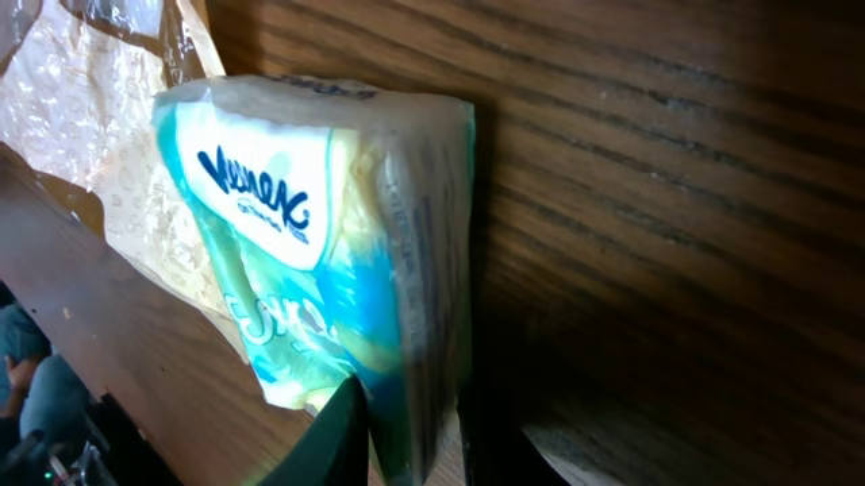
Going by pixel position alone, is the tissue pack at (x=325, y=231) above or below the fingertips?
above

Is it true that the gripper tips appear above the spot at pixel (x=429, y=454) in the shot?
yes

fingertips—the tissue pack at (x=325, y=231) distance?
approximately 5.0 centimetres

